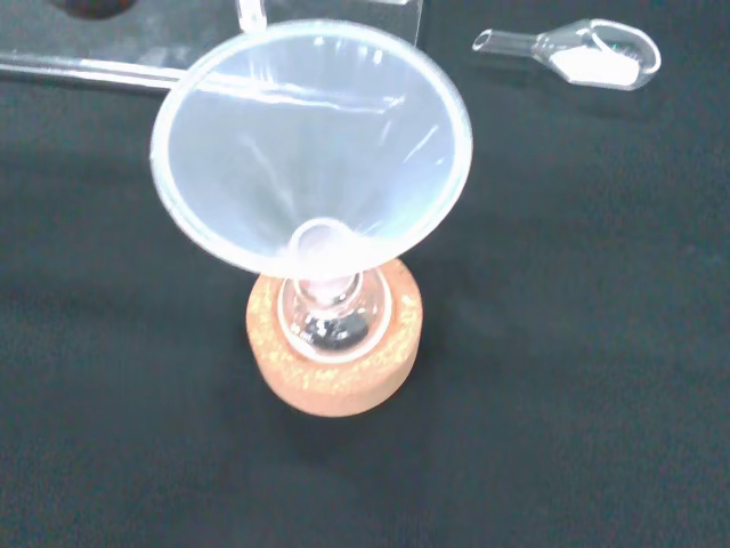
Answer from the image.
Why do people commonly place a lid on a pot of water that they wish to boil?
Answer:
A lid retains heat, so the water boils more quickly.
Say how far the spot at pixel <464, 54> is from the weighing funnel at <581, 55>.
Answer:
2.7 inches
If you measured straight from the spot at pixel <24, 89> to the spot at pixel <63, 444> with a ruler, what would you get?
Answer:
8.8 inches
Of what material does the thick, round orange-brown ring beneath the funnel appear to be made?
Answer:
It appears to be made of cork.
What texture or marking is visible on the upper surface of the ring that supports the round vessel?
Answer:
A speckled, grainy texture
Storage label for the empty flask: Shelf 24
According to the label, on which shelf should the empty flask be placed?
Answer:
Shelf 24
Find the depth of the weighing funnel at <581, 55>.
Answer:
16.3 inches
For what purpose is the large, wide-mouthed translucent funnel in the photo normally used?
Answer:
It is normally used to guide liquid or powder into a container with a narrow opening.
